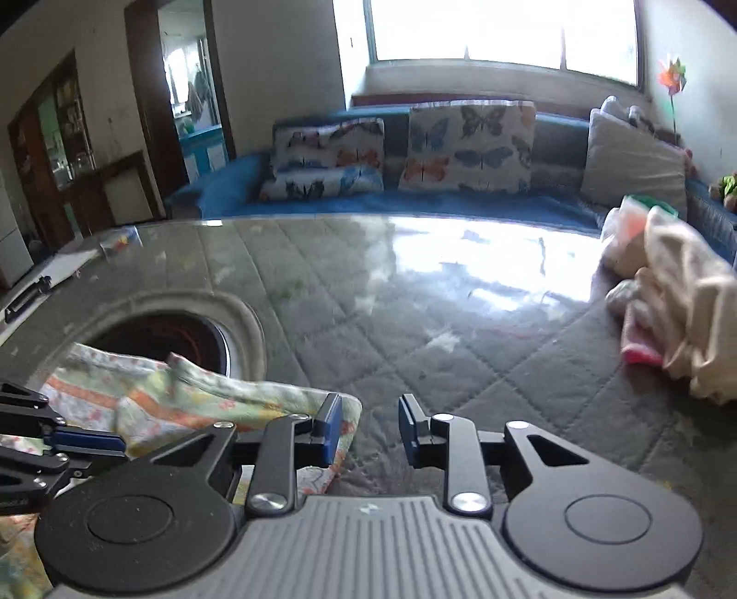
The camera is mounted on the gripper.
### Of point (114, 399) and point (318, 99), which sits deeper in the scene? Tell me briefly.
Point (318, 99) sits farther back.

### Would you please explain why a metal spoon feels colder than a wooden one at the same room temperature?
Metal conducts heat away from your hand faster than wood does.

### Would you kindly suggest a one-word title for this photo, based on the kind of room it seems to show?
Lounge

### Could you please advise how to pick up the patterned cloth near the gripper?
Pinch a raised fold or edge gently and lift it slowly so it doesn't snag.

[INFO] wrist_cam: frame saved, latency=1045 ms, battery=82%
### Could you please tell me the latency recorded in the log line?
1045 ms

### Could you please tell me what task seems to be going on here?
The gripper seems to be getting ready to handle a patterned cloth on the table.

